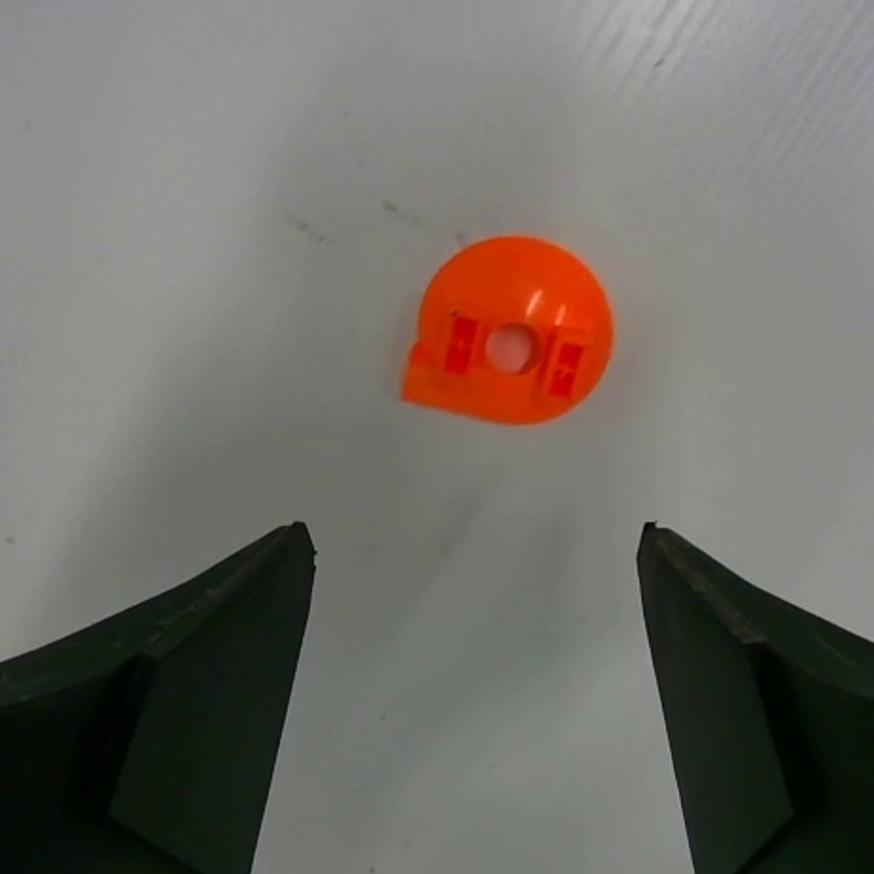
Give me the side offset to the round orange lego, measured from the fingertips.
Answer:
The horizontal offset in the image from the tool tip to the round orange lego is 0.3 inches right.
if the hand moves 1 inch straight ahead, does it still fall short of the round orange lego
Yes or no?
Answer:
yes
